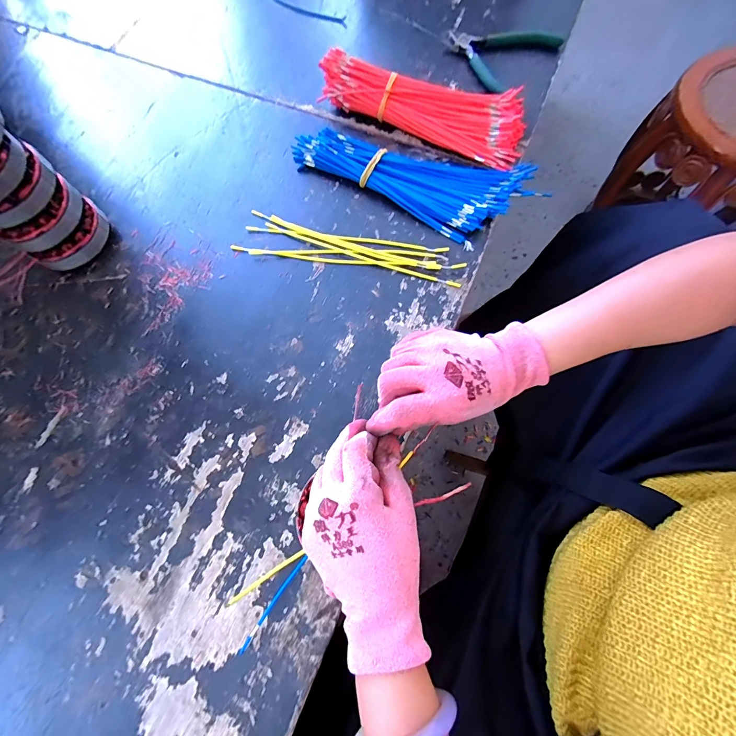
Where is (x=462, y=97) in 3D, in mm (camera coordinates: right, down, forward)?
(111, -318, 424)

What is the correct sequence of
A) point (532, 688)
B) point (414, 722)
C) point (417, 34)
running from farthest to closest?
point (417, 34)
point (532, 688)
point (414, 722)

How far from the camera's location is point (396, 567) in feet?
0.763

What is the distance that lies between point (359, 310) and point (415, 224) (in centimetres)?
12.4

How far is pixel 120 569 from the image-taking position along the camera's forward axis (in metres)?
0.315

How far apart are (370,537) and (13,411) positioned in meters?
0.391

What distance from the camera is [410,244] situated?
0.398m

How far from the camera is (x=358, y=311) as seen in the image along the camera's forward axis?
14.92 inches

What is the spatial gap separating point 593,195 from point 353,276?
1.042 metres

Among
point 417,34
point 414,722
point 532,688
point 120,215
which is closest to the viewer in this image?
point 414,722

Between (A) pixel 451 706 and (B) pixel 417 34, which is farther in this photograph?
(B) pixel 417 34

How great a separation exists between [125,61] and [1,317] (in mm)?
385

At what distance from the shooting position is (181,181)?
17.42 inches

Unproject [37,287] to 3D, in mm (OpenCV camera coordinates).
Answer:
(-373, -91, 408)

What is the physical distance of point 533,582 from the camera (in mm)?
366

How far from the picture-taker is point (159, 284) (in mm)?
403

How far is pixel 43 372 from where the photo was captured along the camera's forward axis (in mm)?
378

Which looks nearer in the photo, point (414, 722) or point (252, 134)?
point (414, 722)

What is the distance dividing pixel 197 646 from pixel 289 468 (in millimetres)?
154

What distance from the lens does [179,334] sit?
0.384 meters

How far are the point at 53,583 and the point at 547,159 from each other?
4.599 feet

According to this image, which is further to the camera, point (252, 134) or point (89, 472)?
point (252, 134)

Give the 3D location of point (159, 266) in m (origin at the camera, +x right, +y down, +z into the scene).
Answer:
(-0.237, -0.115, 0.409)
